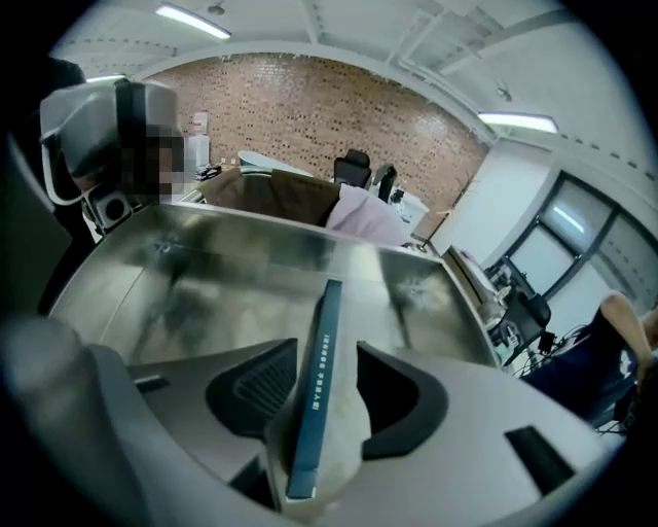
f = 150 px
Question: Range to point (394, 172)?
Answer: Looks like 1839 millimetres.

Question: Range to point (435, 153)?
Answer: Looks like 2140 millimetres.

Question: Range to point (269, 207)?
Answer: Looks like 486 millimetres.

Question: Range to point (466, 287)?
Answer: Looks like 1236 millimetres.

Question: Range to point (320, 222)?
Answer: Looks like 549 millimetres.

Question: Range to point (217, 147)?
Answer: Looks like 2608 millimetres.

